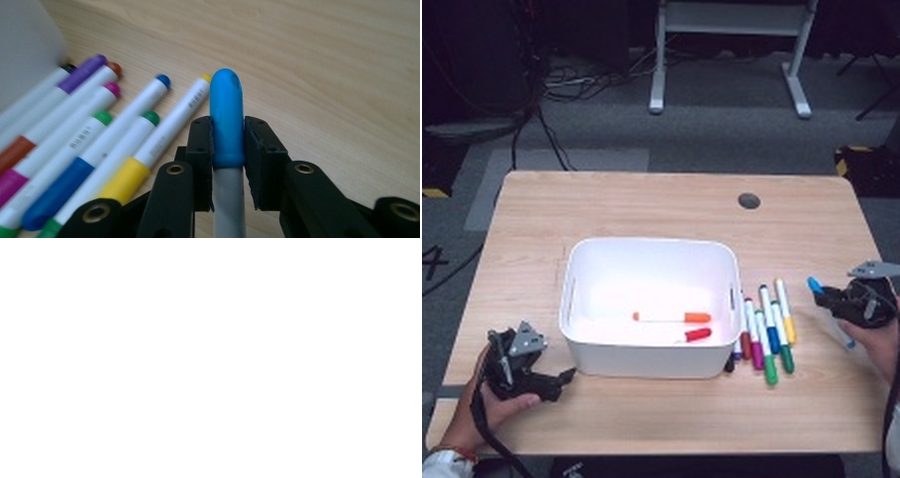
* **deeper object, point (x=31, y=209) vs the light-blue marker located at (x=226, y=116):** point (x=31, y=209)
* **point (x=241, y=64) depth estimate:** 20 cm
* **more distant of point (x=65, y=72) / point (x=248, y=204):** point (x=65, y=72)
